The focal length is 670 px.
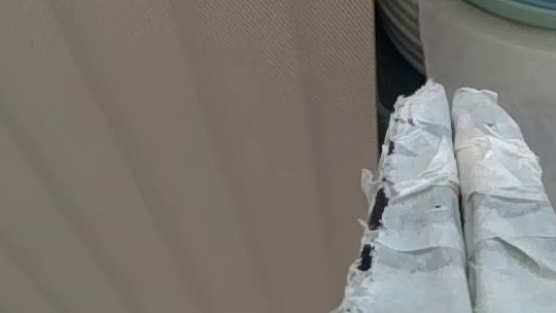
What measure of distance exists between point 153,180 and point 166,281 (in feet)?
0.331

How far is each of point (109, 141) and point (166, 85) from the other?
47 millimetres

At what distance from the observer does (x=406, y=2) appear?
0.368 meters

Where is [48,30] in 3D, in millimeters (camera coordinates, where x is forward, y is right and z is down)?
(273, -86, -48)

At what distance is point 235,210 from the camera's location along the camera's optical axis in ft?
1.198

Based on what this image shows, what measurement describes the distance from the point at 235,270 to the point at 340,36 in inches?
7.52

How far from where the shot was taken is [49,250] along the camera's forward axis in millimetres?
397

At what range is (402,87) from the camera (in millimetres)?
366

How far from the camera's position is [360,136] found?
1.042 ft

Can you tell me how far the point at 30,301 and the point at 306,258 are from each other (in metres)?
0.175

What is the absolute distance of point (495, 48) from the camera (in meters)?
0.341

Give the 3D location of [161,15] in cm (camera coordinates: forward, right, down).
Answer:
(26.6, -4.3, -5.4)

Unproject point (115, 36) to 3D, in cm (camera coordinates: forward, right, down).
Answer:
(27.5, -6.1, -4.7)

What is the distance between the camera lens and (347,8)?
259 mm

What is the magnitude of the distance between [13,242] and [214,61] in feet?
0.591

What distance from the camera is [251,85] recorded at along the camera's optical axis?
29.3 centimetres

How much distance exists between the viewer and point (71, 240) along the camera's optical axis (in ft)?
1.277

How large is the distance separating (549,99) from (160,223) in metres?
0.219
